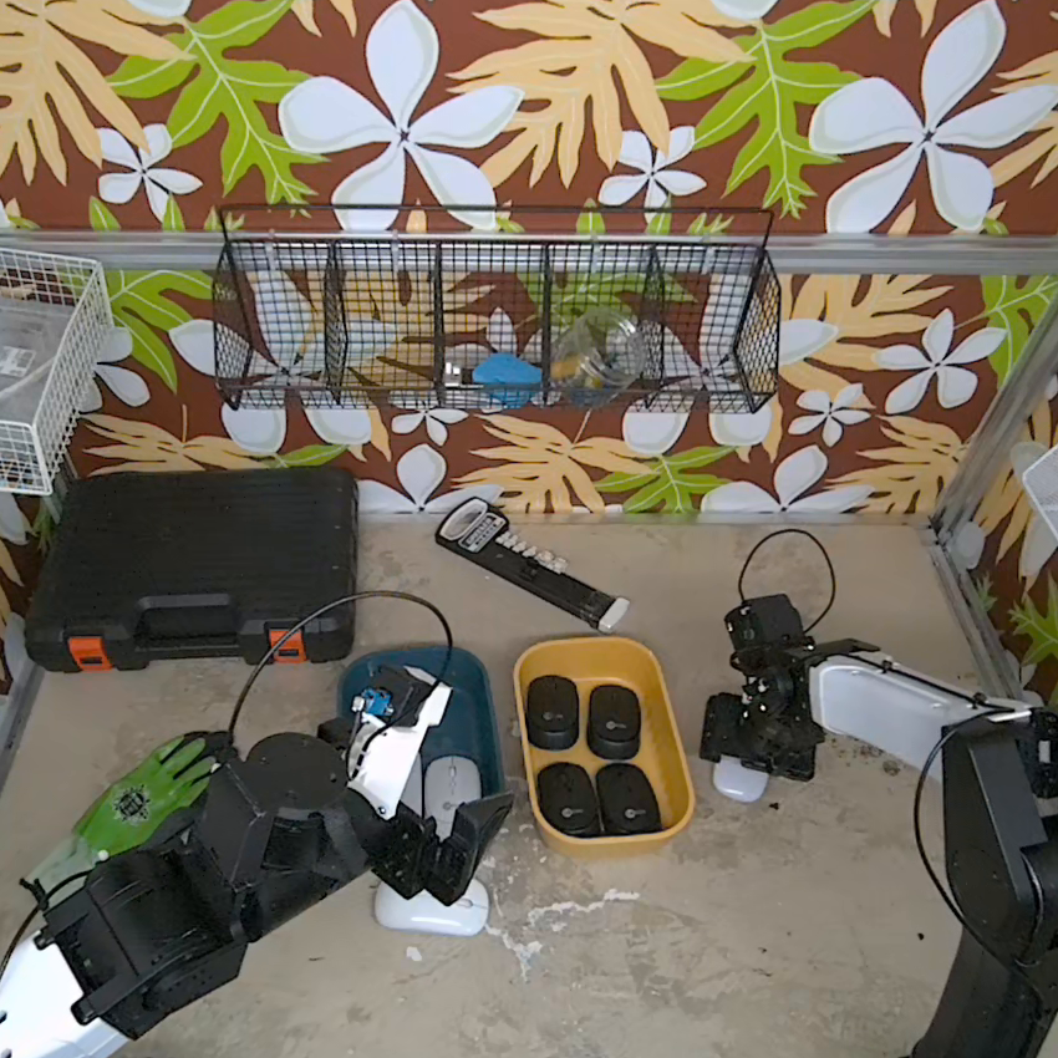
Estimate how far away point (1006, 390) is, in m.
1.098
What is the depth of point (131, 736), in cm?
102.2
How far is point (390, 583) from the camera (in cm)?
116.5
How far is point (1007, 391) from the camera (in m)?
1.098
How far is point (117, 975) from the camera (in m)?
0.461
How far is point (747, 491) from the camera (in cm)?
123.4
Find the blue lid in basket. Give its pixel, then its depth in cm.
(508, 380), 95.6 cm
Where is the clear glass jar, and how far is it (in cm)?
(595, 344), 100.4 cm
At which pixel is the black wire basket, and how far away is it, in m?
(335, 308), 0.978 m
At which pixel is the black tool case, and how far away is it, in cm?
(138, 563), 108.0 cm
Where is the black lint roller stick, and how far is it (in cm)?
(472, 525), 120.9 cm
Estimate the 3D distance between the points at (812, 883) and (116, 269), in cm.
96.9
